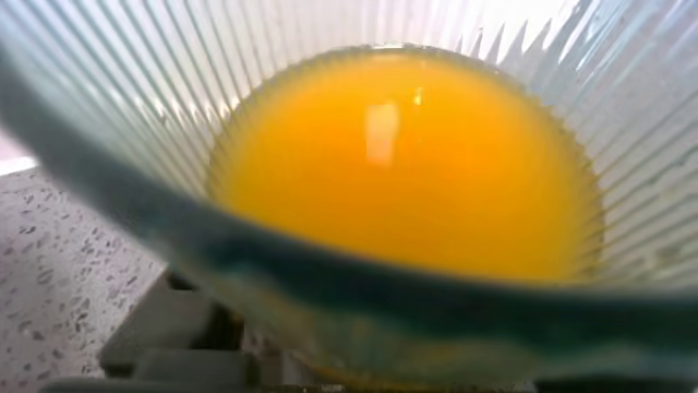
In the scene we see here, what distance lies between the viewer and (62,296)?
0.389 ft

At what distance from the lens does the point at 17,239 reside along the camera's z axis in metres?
0.130

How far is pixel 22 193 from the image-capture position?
0.141m

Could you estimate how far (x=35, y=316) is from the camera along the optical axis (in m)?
0.115

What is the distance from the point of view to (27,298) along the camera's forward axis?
118 millimetres

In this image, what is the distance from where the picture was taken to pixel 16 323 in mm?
114

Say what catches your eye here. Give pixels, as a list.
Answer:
- liquid (414, 164)

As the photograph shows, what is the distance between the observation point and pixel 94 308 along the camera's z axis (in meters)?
0.116

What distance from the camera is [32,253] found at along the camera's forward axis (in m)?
0.127

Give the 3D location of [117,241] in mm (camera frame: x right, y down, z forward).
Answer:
(-85, 15, 130)
